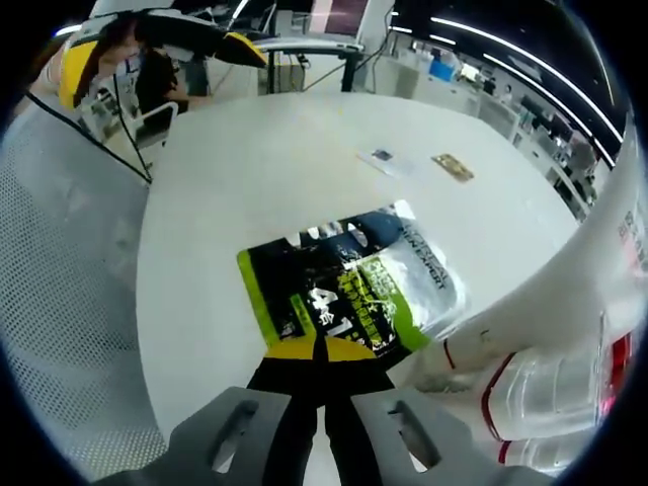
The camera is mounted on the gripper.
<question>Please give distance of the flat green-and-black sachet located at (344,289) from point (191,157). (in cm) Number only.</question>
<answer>24.5</answer>
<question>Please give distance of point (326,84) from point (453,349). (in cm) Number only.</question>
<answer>200.8</answer>
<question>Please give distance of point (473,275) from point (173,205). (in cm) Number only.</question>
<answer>29.9</answer>
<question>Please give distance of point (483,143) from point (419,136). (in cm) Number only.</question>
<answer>29.3</answer>
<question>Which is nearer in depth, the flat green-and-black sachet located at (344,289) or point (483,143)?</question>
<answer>flat green-and-black sachet located at (344,289)</answer>
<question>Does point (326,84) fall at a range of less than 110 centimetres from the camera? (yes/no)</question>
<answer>no</answer>
